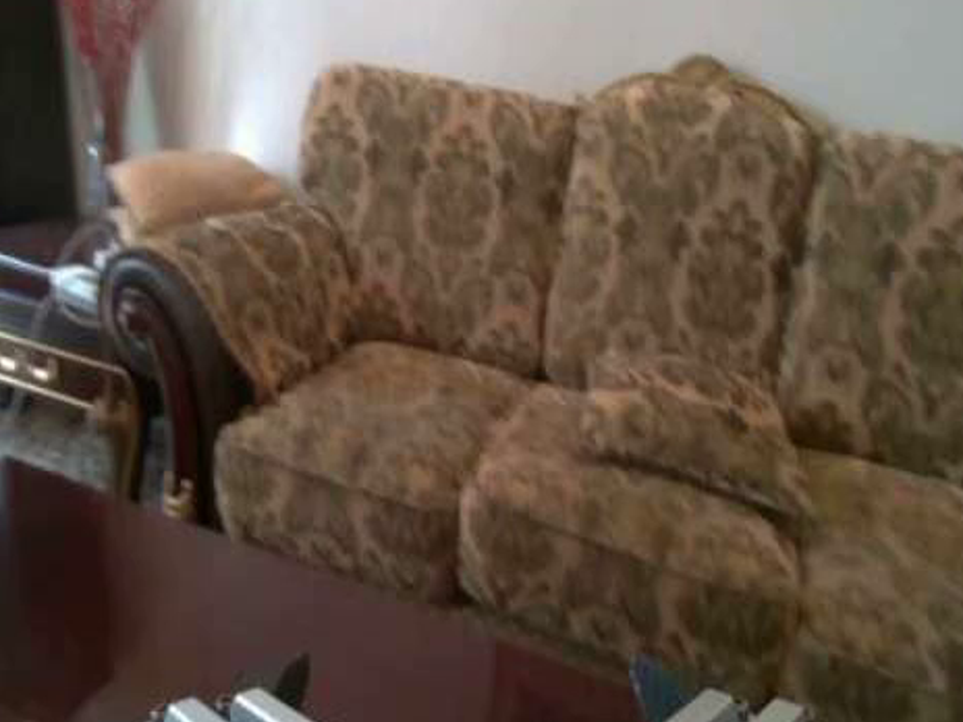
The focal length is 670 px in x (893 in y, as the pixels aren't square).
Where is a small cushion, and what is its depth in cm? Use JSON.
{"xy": [169, 187], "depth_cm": 184.5}
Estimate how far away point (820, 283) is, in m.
1.491
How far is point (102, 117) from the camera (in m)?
2.174
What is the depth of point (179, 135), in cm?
236.0
